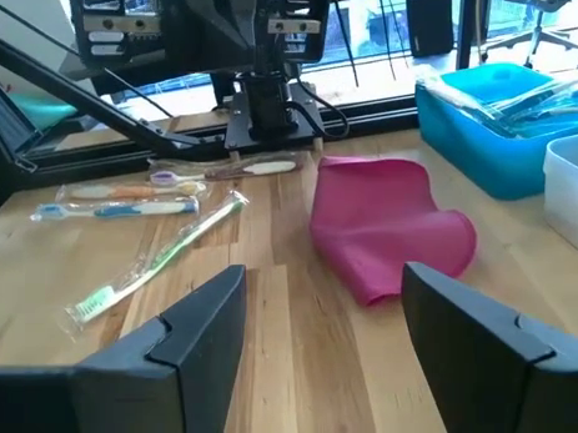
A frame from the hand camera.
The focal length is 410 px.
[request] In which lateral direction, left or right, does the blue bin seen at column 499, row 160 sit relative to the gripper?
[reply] Relative to the end effector, the blue bin seen at column 499, row 160 falls on the right.
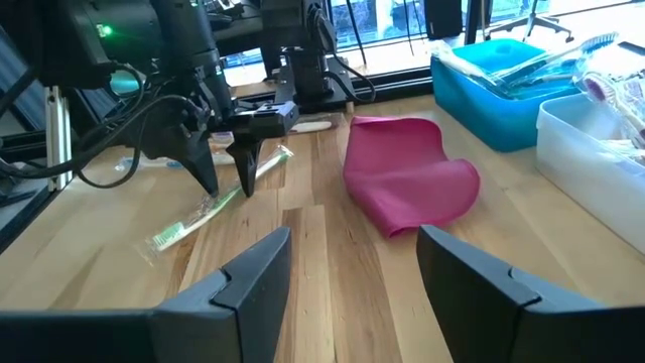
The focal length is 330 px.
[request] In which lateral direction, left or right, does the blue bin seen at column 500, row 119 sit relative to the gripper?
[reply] Relative to the end effector, the blue bin seen at column 500, row 119 falls on the right.
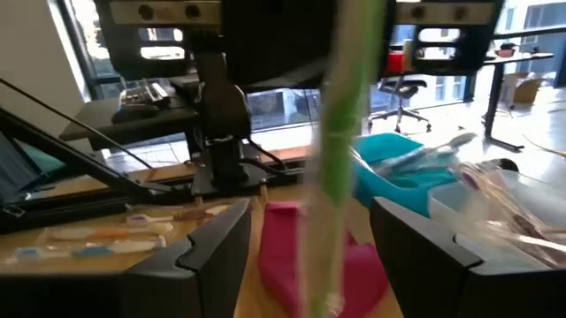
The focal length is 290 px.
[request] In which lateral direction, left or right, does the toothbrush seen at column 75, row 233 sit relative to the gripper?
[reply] Relative to the end effector, the toothbrush seen at column 75, row 233 falls on the left.
